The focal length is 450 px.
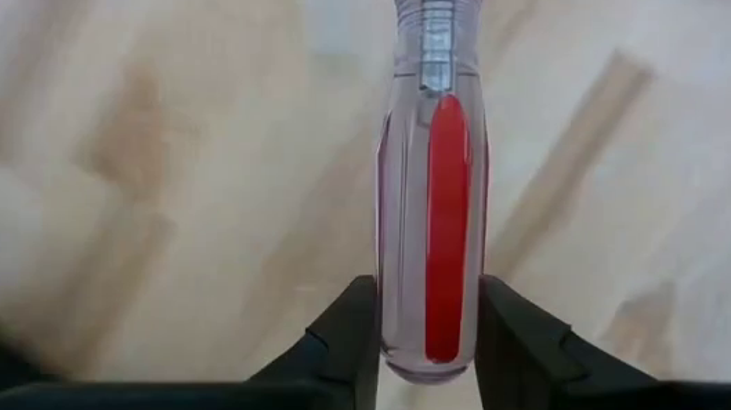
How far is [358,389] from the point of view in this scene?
0.07 meters

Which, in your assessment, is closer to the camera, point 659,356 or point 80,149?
point 659,356

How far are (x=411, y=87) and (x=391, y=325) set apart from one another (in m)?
0.05

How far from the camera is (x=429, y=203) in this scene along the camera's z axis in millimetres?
85

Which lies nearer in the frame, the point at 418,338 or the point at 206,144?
the point at 418,338

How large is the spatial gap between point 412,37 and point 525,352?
0.06m

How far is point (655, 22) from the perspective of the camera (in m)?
0.13

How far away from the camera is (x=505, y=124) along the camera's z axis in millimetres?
136

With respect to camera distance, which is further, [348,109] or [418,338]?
[348,109]

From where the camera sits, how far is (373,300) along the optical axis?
88mm

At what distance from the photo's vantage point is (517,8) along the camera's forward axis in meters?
0.13

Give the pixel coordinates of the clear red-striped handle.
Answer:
(430, 352)

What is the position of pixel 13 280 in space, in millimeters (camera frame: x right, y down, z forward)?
(-124, 27, 158)

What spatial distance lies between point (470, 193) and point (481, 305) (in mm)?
22

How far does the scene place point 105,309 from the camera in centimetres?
15.4

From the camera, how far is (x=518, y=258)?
5.35 inches

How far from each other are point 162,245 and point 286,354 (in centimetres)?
10.1

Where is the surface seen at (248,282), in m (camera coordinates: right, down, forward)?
(-0.038, 0.025, 0.147)
